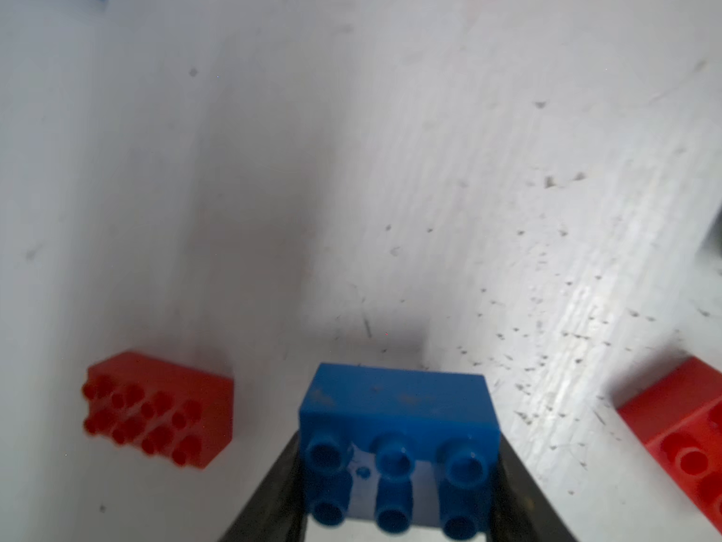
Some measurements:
<question>Find which of the blue brick seen at 399,432 and the red lego brick seen at 162,406 lies farther from the camera.</question>
<answer>the red lego brick</answer>
<question>Compute the real length of the red lego brick seen at 162,406.</question>
<answer>approx. 2.7 inches</answer>
